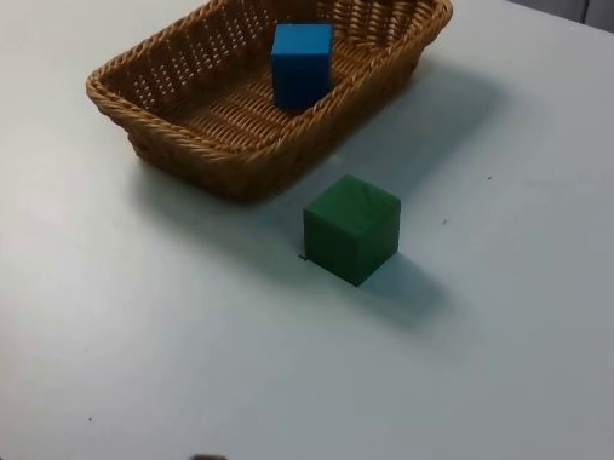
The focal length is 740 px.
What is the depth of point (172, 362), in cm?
49.8
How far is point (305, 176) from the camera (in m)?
0.620
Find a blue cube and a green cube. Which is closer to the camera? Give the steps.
Blue cube: at (302, 45), depth ~ 63.3 cm
Green cube: at (353, 218), depth ~ 50.6 cm
Compare the depths: 50.6 < 63.3
Closer: green cube
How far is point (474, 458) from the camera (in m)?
0.435
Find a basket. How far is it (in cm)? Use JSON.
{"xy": [189, 93], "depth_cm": 68.7}
